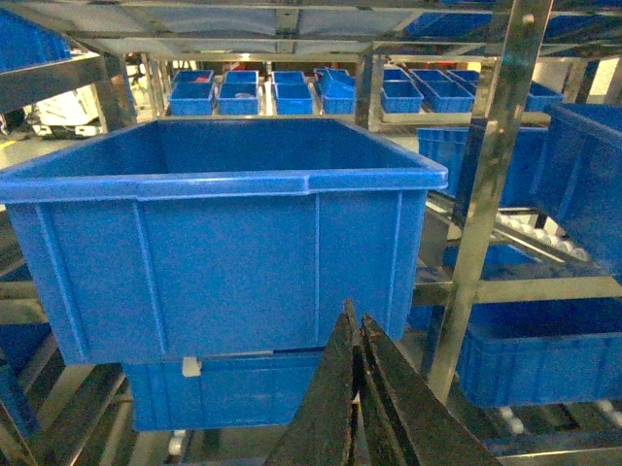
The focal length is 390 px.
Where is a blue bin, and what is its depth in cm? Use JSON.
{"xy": [229, 232], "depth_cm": 30.6}
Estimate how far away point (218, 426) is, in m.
0.780
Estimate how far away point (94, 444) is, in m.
0.830
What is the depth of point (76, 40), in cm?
81.2
